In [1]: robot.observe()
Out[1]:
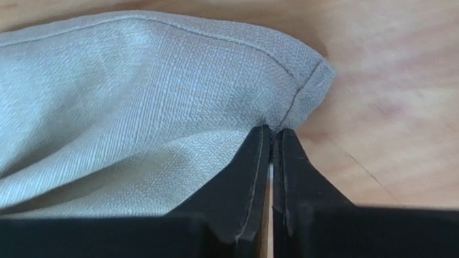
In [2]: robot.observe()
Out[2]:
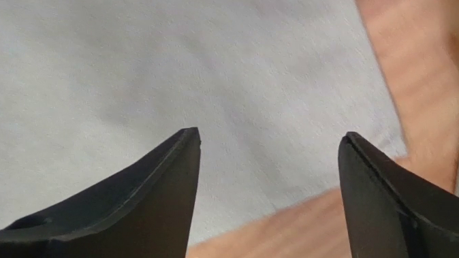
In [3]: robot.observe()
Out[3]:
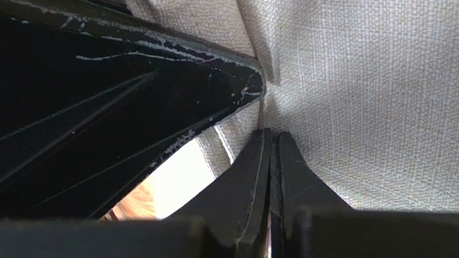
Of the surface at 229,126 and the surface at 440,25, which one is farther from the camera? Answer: surface at 229,126
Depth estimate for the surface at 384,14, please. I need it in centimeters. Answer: 10.3
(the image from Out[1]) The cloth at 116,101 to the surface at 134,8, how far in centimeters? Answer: 3.4
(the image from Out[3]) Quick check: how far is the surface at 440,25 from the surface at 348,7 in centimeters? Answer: 2.3
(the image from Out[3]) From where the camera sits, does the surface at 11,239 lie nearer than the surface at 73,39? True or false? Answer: true
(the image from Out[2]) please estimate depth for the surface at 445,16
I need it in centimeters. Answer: 23.1
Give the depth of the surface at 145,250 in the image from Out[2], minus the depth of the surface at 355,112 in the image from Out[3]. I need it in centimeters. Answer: -2.7
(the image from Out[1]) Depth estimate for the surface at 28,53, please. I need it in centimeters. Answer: 16.3
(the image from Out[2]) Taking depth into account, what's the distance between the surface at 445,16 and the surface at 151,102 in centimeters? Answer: 18.3
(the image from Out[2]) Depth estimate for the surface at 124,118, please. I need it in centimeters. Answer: 29.1
